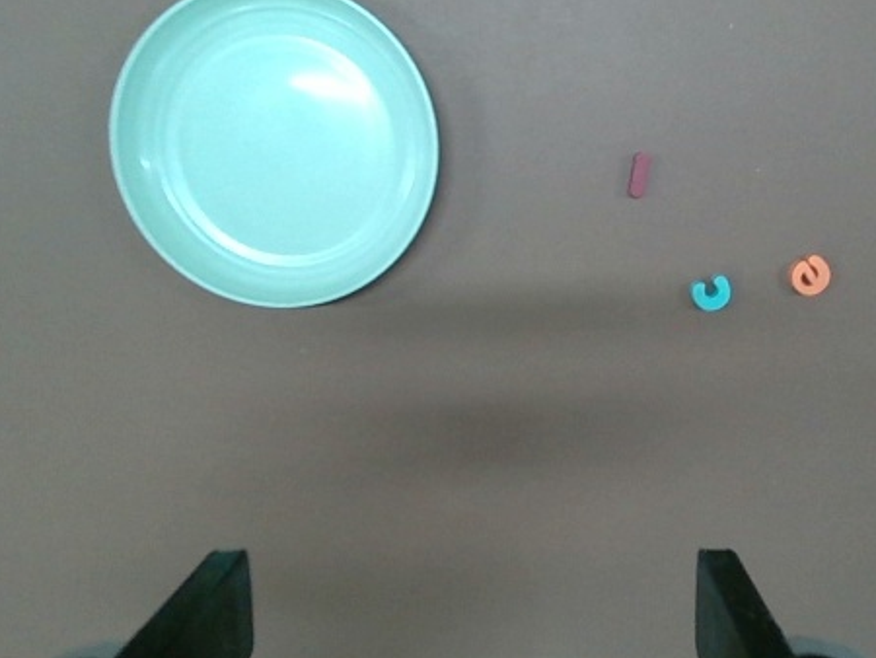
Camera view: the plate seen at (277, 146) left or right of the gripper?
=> The answer is left.
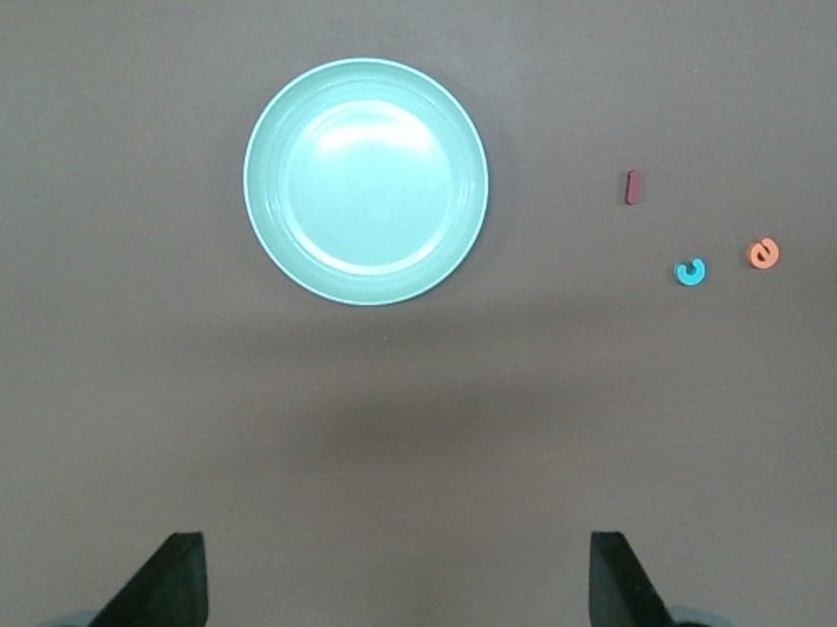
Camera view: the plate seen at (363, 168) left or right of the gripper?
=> The answer is left.
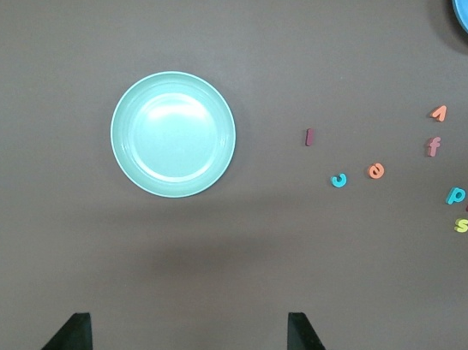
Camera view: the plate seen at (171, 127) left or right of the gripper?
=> The answer is left.
